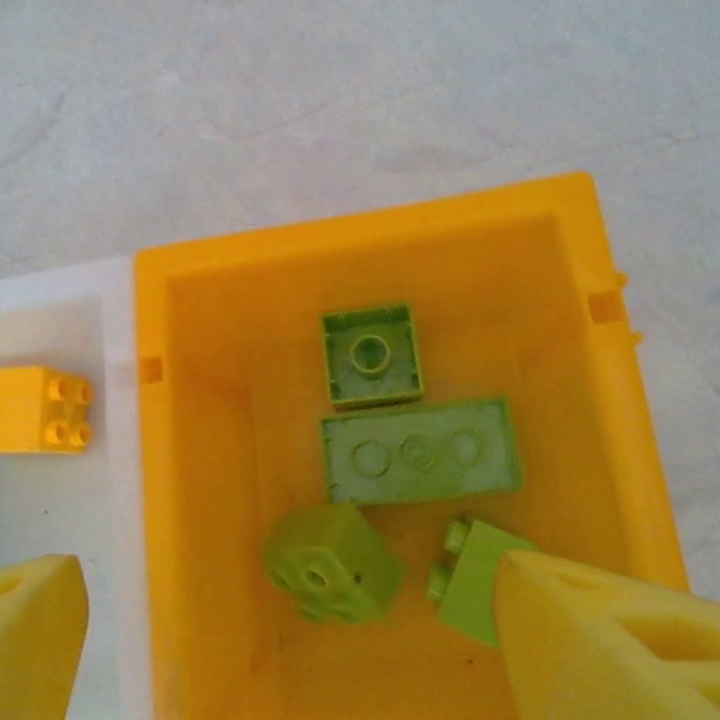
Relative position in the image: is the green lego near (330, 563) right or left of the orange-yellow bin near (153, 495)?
Right

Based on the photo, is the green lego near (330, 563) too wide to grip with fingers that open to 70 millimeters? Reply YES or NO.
NO

